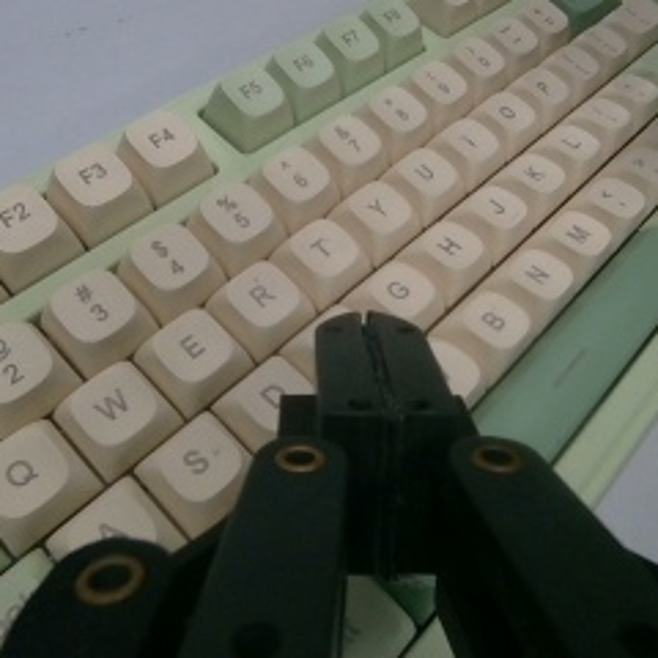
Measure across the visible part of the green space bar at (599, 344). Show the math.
True size: about 1.7 cm
Edge pixels: (564, 313), (624, 366)
Size in pixels = sqrt((624 - 564)^2 + (366 - 313)^2) = 80 px
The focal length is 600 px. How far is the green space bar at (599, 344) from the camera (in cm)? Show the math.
Depth = focal length * true size / size in pixels = 600 * 1.7 / 80 = 12.8 cm
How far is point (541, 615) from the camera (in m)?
0.048
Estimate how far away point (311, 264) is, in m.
0.132
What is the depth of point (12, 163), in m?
0.184
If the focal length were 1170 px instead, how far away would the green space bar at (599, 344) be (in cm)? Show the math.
Depth = focal length * true size / size in pixels = 1170 * 1.7 / 80 = 24.9 cm
